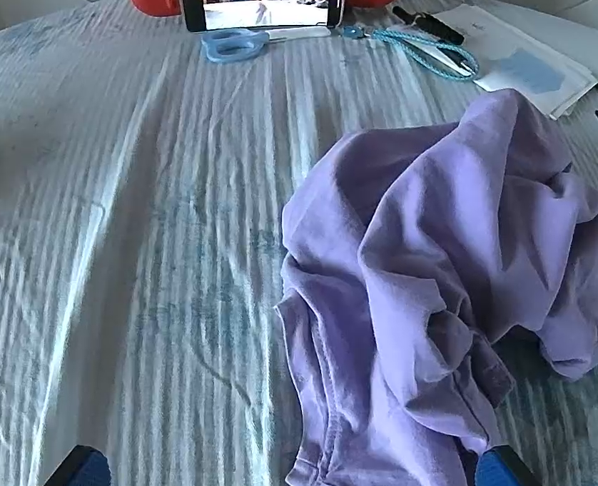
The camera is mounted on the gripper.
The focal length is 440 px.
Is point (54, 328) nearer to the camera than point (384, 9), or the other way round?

point (54, 328)

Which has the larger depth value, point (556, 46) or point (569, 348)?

point (556, 46)

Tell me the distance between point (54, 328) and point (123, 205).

approx. 3.9 inches

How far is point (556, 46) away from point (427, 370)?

approx. 21.4 inches

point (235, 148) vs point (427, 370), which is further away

point (235, 148)

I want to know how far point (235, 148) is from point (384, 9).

approx. 11.7 inches

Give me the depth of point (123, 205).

approx. 11.4 inches

